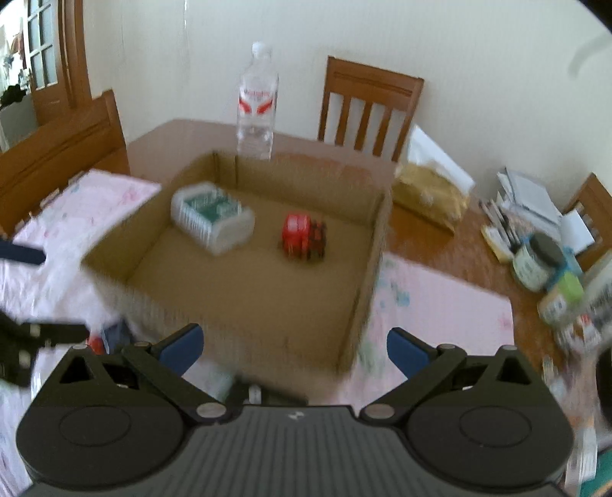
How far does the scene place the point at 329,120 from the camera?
1098 millimetres

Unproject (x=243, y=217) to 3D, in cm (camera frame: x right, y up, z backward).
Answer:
(-5.6, 4.8, -30.0)

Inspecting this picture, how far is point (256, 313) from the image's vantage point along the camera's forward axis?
271 mm

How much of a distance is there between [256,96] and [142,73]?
1.424m

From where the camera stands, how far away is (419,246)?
1.262 feet

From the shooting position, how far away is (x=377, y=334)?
28.2 centimetres

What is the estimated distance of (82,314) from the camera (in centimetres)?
25.3

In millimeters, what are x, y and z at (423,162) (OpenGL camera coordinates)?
(204, 160, -406)

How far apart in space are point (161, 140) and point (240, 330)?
516mm

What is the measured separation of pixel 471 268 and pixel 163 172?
537mm

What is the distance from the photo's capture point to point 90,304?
0.864ft

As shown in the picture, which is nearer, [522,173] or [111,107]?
[111,107]

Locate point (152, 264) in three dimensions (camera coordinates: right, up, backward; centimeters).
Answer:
(-16.3, -0.3, -29.4)

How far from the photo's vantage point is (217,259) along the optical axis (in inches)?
12.15

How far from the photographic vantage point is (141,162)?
1.579 ft

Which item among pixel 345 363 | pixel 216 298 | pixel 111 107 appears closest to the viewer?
pixel 345 363

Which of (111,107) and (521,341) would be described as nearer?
(521,341)

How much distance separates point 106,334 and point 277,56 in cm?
123.7

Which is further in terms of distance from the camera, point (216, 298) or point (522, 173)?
point (522, 173)

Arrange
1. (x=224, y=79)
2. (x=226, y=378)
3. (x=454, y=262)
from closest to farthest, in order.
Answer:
(x=226, y=378) < (x=454, y=262) < (x=224, y=79)

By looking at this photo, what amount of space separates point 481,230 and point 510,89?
2.953 feet

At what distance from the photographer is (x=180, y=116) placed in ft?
4.394

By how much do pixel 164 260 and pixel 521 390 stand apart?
32.6 cm
